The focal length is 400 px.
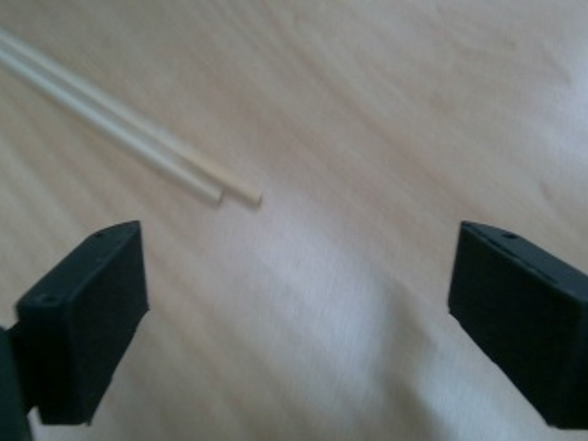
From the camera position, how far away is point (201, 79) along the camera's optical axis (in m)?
0.16

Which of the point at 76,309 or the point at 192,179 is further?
the point at 192,179

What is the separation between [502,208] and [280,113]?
0.08m

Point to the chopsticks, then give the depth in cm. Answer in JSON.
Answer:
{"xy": [85, 101], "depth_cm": 15.0}

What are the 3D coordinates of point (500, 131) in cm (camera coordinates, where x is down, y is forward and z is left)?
(-3.3, 15.2, -7.5)

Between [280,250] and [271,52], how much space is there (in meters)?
0.09

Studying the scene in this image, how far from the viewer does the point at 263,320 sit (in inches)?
4.73

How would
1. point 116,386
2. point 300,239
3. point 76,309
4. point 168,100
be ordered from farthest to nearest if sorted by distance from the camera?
1. point 168,100
2. point 300,239
3. point 116,386
4. point 76,309

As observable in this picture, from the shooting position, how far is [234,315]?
4.73 inches

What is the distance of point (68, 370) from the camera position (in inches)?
2.44

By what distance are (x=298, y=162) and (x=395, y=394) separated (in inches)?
3.13

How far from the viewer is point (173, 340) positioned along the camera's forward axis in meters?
0.12

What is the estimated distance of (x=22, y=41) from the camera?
0.16 metres

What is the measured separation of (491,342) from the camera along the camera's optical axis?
0.09 meters

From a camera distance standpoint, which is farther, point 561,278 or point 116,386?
point 116,386

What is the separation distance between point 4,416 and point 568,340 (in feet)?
0.27

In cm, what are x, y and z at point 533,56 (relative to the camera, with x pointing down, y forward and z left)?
(-6.7, 16.9, -9.7)

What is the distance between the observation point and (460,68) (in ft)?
0.54
